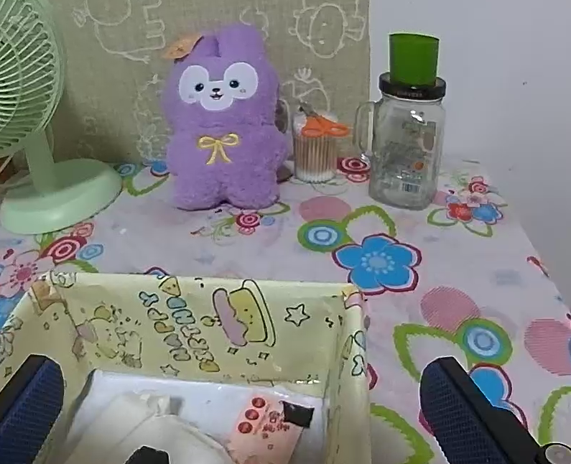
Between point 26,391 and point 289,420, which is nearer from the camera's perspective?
point 26,391

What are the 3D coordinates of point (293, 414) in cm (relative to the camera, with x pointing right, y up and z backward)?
(0.7, -11.4, -26.1)

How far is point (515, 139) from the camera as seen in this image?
585 mm

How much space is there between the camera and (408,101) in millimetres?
426

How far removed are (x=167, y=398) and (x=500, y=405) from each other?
22.8 cm

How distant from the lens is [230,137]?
467 mm

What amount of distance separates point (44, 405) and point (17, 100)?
14.59 inches

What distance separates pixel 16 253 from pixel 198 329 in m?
0.31

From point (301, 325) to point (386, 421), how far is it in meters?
0.10

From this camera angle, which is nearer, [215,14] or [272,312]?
[272,312]

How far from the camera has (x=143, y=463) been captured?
0.10m

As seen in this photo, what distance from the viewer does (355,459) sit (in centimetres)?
15.5

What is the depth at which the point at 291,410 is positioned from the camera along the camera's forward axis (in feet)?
0.86

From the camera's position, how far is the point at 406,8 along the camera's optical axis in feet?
1.63

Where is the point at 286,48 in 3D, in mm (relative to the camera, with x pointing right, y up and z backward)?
(5, 234, -533)

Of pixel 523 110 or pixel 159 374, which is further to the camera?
pixel 523 110

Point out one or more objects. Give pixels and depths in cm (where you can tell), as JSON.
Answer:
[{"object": "floral worktop", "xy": [461, 261], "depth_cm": 40.8}, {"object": "glossy yellow cartoon-print box", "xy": [345, 453], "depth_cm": 16.3}, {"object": "folded white cloth", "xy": [150, 442]}, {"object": "pink packet", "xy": [257, 462], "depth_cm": 22.9}, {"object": "fuzzy purple plush", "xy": [223, 116], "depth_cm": 46.6}]

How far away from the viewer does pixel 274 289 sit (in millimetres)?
240
